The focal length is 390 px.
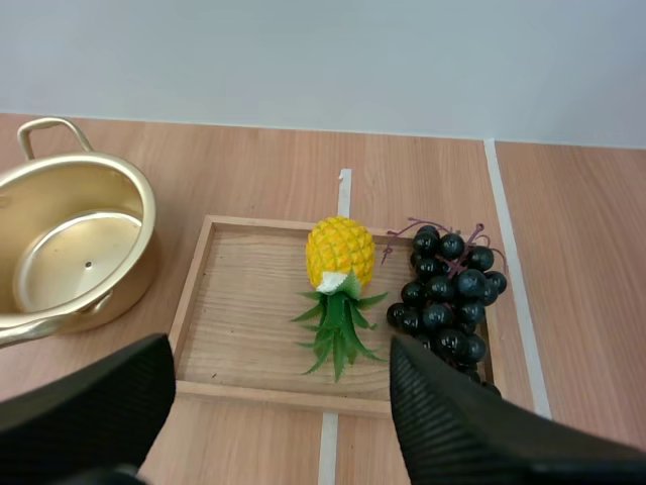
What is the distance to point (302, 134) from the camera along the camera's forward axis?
1.514 ft

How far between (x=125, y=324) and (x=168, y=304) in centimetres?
3.9

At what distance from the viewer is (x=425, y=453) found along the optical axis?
8.5cm

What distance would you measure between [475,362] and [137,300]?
28.8 cm

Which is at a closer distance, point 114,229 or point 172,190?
point 114,229

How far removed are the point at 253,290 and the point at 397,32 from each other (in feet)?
0.882

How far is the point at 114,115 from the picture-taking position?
47.0 centimetres

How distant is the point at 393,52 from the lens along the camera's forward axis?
0.374 meters

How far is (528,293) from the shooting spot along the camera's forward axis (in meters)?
0.356

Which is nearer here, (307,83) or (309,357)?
(309,357)

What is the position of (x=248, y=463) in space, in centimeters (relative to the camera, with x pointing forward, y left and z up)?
(28.5, 5.6, -15.9)

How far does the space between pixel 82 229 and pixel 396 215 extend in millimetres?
313

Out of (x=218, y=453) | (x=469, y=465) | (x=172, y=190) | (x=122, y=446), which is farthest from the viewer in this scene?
(x=172, y=190)

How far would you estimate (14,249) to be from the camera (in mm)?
353

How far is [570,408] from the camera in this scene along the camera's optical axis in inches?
12.01

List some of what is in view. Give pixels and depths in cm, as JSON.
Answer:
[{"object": "tray", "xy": [242, 313], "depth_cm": 33.7}, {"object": "pineapple", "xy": [337, 268], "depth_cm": 29.7}, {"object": "pot", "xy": [72, 253], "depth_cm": 37.0}]

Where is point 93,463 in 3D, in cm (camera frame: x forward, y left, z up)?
(7.8, 4.7, -4.4)

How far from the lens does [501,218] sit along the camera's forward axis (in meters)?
0.398
